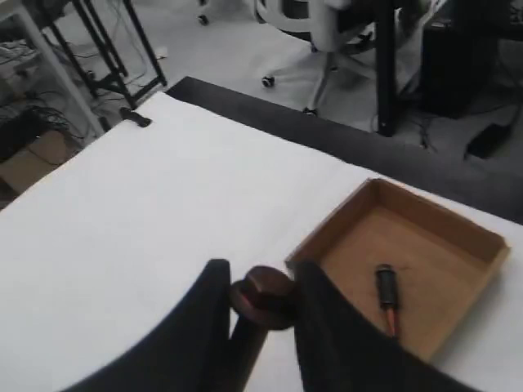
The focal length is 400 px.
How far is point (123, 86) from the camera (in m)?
2.12
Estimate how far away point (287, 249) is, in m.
0.47
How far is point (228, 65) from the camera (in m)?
2.26
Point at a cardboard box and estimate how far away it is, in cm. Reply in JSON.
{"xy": [445, 257], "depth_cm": 42.3}
